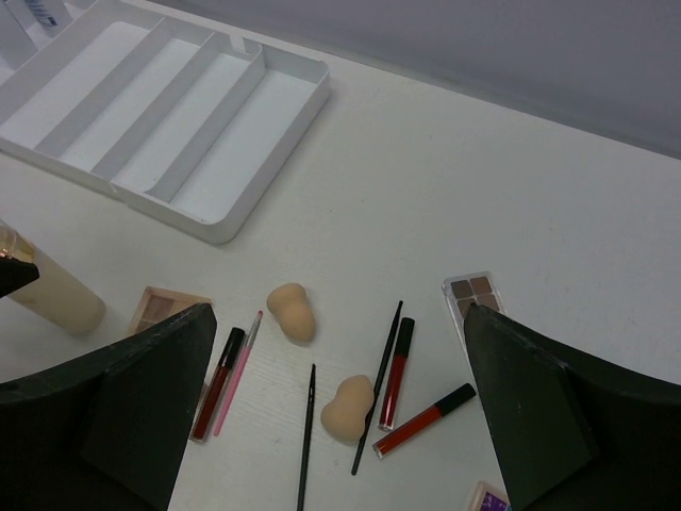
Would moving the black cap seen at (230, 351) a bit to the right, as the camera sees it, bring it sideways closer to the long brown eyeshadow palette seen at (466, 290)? yes
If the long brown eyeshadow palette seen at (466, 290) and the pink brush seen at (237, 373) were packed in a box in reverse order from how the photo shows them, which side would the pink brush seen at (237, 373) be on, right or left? right
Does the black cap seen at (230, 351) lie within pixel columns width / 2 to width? no
